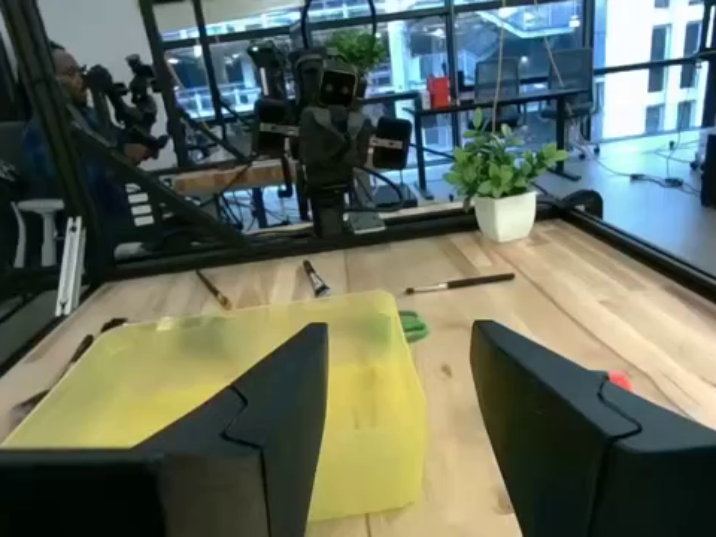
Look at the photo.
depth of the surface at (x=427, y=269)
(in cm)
~64.5 centimetres
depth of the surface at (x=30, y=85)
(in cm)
~64.6 centimetres
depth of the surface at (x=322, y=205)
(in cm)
~74.1 centimetres
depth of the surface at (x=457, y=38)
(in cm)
~427.4 centimetres
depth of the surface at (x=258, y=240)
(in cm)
~77.7 centimetres
